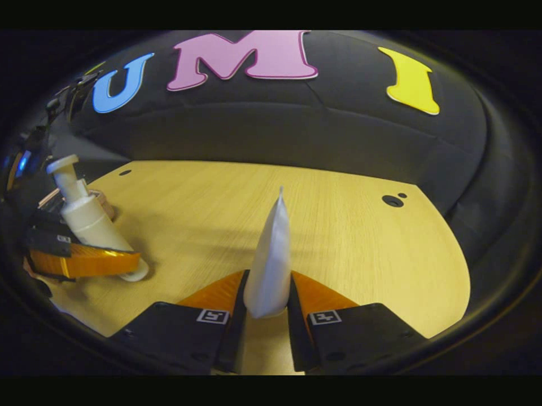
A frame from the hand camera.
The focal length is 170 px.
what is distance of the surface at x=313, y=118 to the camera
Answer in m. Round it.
0.34 meters.

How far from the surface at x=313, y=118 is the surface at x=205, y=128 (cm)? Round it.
29 centimeters.

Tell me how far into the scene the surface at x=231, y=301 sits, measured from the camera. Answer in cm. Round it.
9 centimeters.

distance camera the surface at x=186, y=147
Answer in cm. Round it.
47 centimeters.

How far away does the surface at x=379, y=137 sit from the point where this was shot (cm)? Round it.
33 centimeters.

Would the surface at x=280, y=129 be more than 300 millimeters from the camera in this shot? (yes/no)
Yes.

